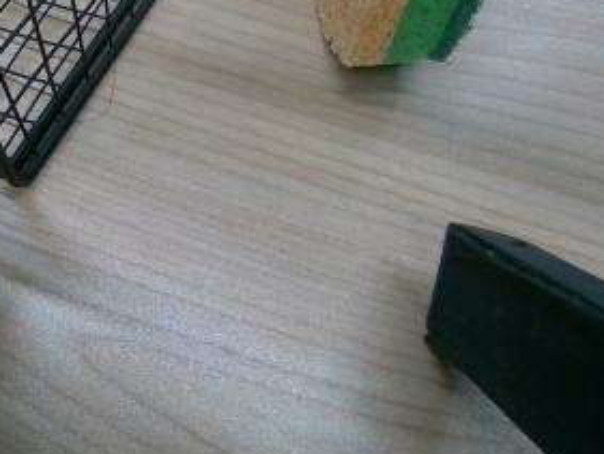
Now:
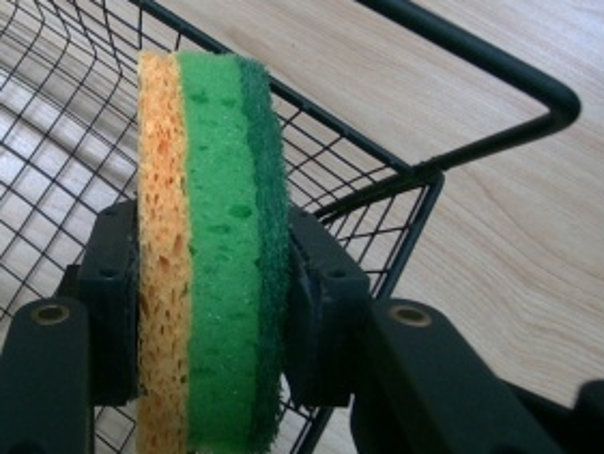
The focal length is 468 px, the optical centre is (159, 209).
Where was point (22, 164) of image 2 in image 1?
out of view
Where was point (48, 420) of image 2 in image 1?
on the gripper
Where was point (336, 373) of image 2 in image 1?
on the gripper
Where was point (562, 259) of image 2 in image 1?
out of view
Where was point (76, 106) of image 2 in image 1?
out of view
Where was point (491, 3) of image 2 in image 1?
out of view
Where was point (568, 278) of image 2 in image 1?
out of view
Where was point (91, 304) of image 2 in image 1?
on the gripper
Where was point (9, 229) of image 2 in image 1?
out of view
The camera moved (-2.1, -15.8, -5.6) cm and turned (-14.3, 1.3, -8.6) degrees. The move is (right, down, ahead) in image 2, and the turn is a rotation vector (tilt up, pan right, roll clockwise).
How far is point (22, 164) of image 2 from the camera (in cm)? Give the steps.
In image 1: out of view, so can't triangulate
Estimated depth ≈ 18.7 cm
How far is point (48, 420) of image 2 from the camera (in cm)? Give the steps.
In image 1: it moves with the camera, so can't triangulate
Estimated depth ≈ 5.1 cm
